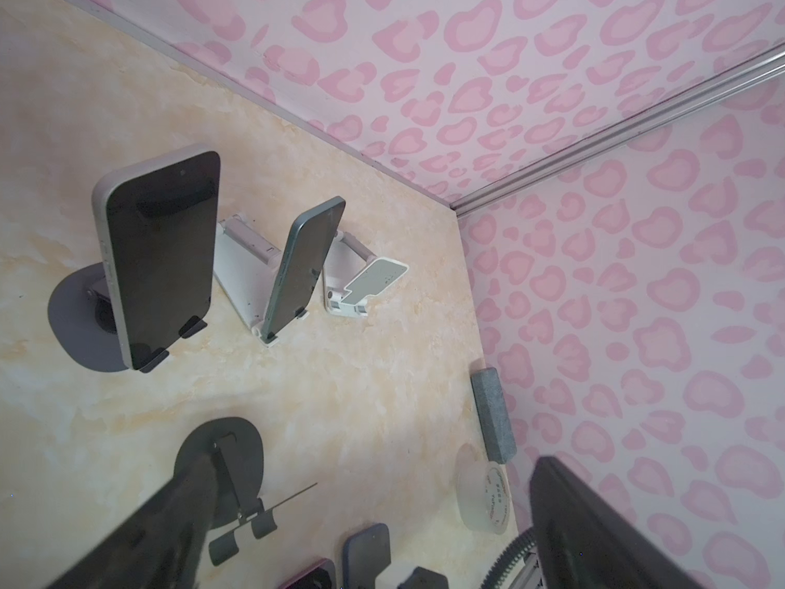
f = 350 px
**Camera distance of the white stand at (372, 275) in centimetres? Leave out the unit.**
43.4

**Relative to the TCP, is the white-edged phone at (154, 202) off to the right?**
No.

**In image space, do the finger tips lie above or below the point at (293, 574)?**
Above.

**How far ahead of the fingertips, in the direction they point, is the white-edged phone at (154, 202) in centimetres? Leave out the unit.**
11.0

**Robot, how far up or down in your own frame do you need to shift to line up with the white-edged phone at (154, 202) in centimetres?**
4.0 up

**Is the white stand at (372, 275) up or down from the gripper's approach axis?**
down

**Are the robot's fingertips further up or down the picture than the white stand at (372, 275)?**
Down.

